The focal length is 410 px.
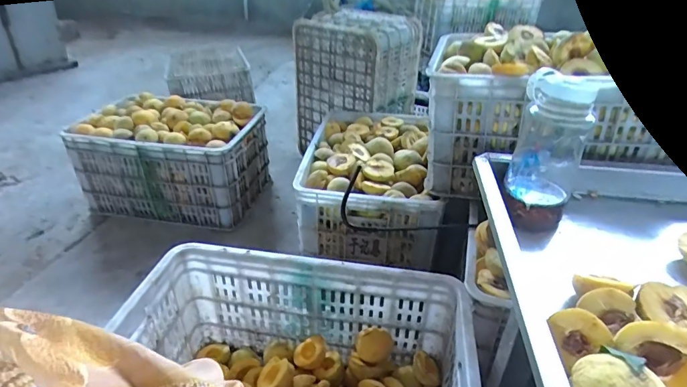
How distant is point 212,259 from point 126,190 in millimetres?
676

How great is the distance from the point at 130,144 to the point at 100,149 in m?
0.113

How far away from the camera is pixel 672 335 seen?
0.375m

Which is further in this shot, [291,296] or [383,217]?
[383,217]

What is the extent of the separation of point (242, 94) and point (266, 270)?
130.0 cm

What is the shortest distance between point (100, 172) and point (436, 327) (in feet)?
3.534

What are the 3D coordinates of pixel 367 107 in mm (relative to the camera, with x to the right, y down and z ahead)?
(84, -294, 1416)

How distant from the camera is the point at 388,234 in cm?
97.1

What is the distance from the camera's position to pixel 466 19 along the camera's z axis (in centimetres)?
200.6

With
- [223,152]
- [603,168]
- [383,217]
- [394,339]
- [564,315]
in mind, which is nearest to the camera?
[564,315]

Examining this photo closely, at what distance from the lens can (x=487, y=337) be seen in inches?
27.56

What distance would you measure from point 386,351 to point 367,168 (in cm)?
44.0

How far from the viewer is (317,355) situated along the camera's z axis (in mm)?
780

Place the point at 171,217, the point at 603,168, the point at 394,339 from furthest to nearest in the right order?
1. the point at 171,217
2. the point at 394,339
3. the point at 603,168

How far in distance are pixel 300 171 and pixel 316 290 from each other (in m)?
0.355

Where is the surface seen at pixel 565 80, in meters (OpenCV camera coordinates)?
(0.286, -0.145, 0.533)

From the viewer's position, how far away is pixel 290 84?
2859mm

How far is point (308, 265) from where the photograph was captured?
738 mm

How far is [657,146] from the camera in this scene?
2.502ft

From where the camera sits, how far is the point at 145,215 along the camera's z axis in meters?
1.310

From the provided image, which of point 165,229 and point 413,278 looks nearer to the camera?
point 413,278

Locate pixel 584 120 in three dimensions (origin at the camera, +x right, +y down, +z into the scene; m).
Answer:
(0.313, -0.095, 0.537)

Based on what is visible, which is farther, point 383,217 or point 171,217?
point 171,217
